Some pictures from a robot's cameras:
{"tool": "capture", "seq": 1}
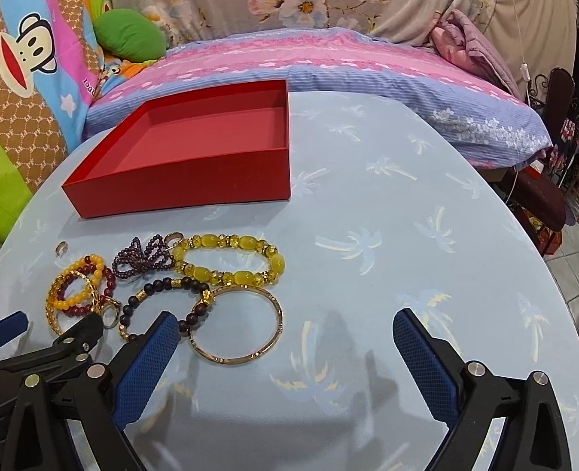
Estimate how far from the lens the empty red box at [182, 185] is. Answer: 21.8 centimetres
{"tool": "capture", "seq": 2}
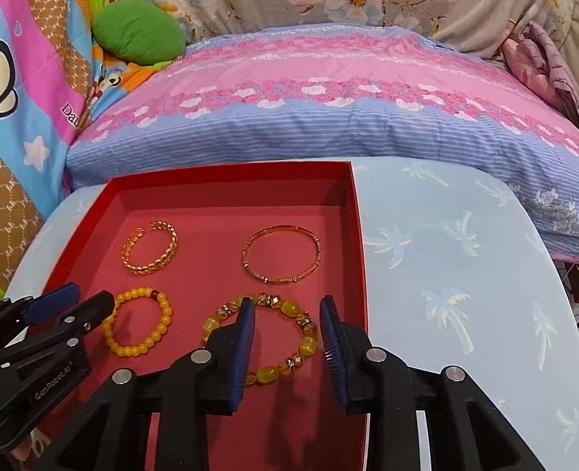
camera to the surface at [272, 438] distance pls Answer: 12.1 centimetres
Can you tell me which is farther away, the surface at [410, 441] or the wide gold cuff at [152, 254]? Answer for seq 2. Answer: The wide gold cuff at [152, 254]
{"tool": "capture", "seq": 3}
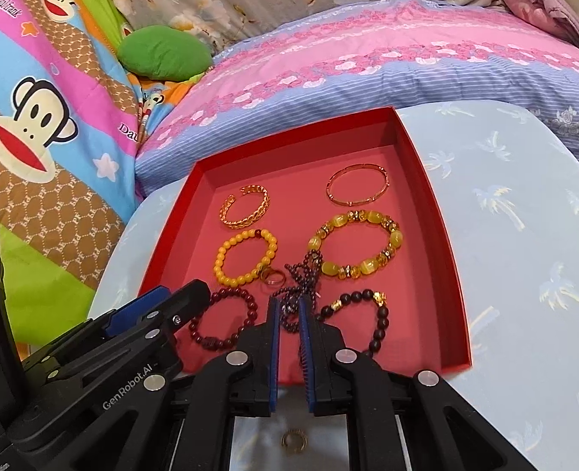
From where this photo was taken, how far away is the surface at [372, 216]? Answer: 21.2 centimetres
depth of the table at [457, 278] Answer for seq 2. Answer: 17.6 centimetres
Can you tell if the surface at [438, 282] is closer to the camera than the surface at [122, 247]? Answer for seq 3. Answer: Yes
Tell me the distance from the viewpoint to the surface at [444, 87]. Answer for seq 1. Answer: 46.3 centimetres
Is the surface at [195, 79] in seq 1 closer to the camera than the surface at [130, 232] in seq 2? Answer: No
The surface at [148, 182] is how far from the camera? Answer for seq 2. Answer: 23.1 centimetres
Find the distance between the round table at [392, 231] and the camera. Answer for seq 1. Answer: 20.3 centimetres
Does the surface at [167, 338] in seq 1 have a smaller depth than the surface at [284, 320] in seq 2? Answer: Yes
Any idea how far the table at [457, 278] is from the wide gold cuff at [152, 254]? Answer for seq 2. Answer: 26.0 centimetres
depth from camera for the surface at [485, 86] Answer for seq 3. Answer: 26.8 centimetres
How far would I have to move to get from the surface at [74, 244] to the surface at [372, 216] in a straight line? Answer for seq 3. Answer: 41.7 centimetres
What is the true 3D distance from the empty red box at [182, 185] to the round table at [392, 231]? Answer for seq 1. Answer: 18.2 centimetres
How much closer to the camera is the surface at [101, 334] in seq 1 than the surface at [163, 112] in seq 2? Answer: 22.0 centimetres
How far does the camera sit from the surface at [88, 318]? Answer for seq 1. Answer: 13.0 centimetres
